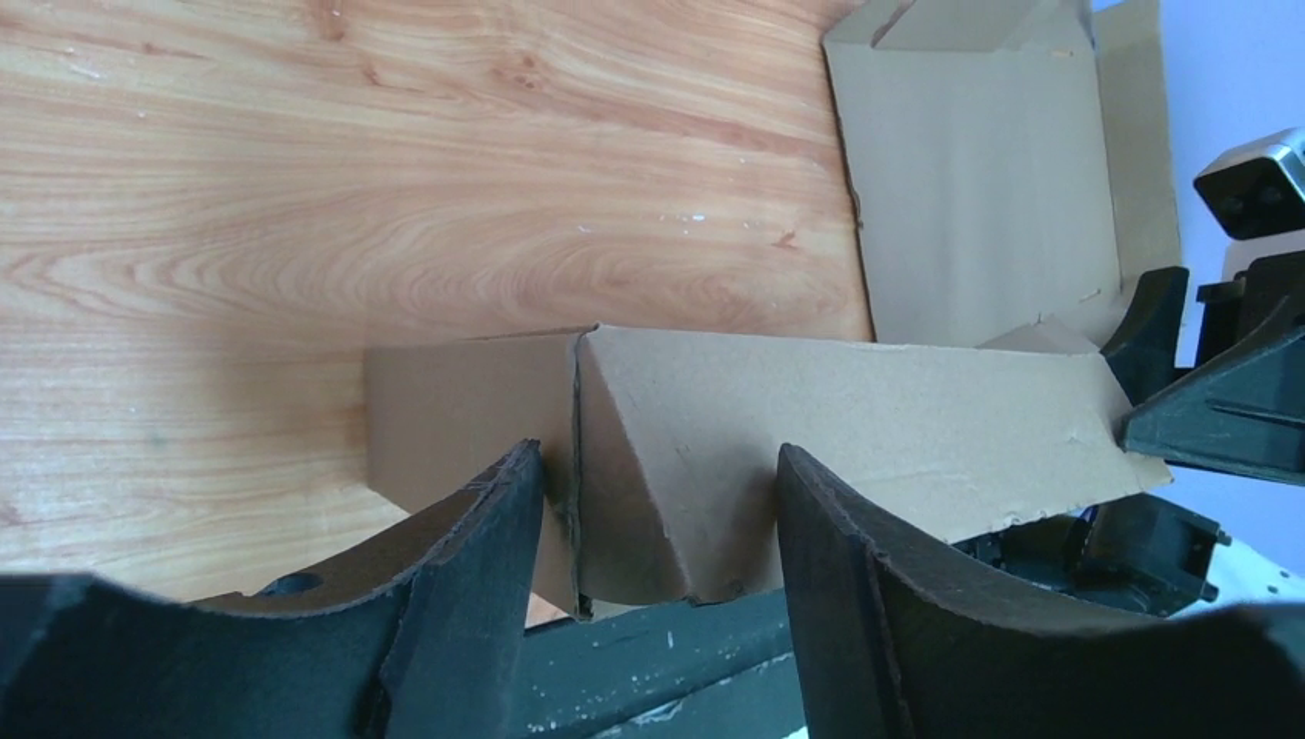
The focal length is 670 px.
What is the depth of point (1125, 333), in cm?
32.8
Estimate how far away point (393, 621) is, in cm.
6.5
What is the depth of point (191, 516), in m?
0.25
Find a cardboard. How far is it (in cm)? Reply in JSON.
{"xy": [967, 431], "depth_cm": 20.1}
